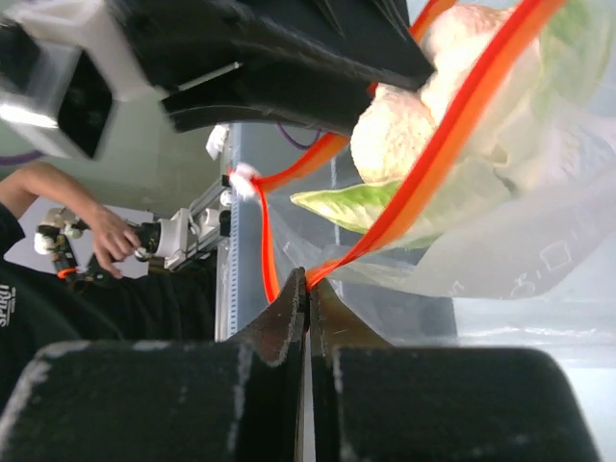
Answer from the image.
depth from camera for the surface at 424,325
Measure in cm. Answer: around 38.1 cm
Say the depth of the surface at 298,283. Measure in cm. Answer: around 12.4 cm
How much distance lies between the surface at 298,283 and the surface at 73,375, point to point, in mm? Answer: around 92 mm
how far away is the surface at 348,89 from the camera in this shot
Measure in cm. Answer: around 19.6 cm
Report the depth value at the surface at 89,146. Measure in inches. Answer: around 7.3 in
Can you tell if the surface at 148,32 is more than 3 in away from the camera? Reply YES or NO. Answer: YES
